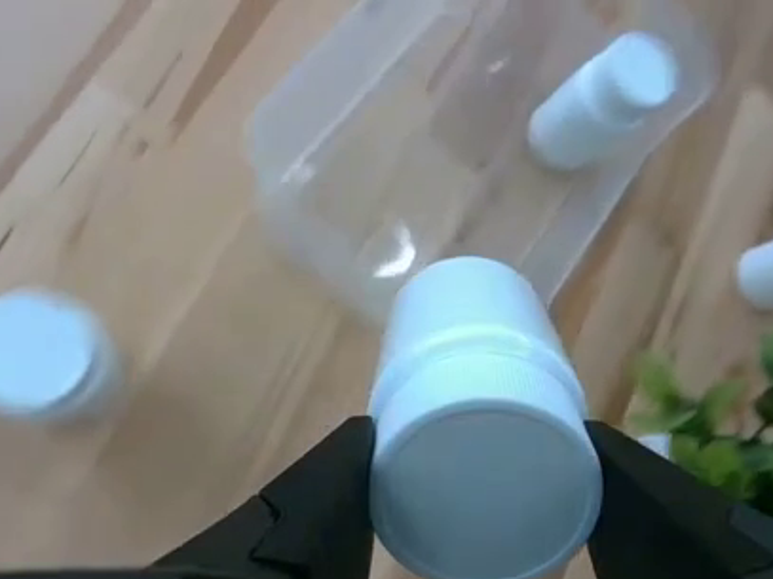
The bottle at (625, 82) measures 1.6 inches across.
The true length of the bottle at (625, 82), not its pixel size, is 3.2 inches.
